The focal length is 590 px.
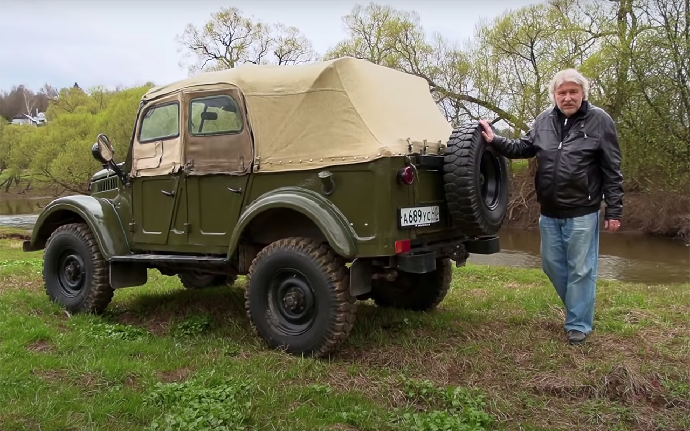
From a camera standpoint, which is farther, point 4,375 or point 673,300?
point 673,300

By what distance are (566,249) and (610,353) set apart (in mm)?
859

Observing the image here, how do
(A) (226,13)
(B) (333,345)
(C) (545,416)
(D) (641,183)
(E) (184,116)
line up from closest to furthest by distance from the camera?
(C) (545,416)
(B) (333,345)
(E) (184,116)
(D) (641,183)
(A) (226,13)

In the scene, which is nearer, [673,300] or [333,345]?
[333,345]

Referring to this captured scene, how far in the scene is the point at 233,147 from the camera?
192 inches

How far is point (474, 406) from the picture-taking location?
3455mm

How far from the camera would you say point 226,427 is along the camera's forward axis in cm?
312

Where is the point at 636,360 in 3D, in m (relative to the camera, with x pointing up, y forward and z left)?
(-1.02, 4.13, -2.05)

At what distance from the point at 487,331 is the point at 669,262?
11.8m

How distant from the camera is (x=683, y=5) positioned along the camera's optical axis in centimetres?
1734

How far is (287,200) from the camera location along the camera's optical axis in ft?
14.3

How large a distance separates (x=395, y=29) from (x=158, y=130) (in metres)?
22.6

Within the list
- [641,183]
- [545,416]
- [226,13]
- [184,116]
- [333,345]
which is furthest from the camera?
[226,13]

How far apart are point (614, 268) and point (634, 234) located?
714cm

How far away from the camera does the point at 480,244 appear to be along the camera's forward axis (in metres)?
5.16

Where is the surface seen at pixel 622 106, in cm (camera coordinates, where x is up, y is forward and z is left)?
(336, 1822, -859)

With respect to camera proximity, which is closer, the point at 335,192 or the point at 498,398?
the point at 498,398

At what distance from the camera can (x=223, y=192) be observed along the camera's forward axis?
4930 millimetres

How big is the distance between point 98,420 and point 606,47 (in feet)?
64.3

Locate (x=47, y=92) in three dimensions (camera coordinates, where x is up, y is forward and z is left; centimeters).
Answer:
(1513, 7262, 3676)

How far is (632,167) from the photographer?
1858 cm

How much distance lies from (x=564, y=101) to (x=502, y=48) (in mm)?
20549

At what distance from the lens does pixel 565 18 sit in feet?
74.0
